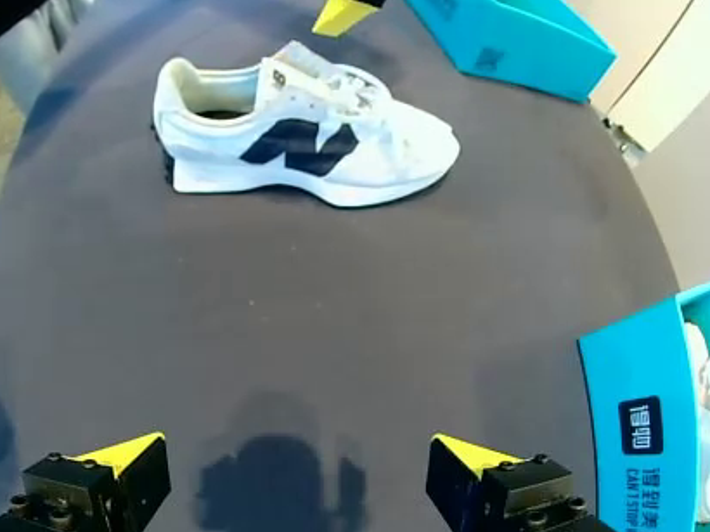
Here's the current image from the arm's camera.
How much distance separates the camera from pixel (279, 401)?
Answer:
Its depth is about 0.266 m.
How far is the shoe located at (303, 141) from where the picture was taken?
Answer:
0.283 m or so.
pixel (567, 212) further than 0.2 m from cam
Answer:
Yes.
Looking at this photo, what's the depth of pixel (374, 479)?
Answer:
That's 0.255 m.
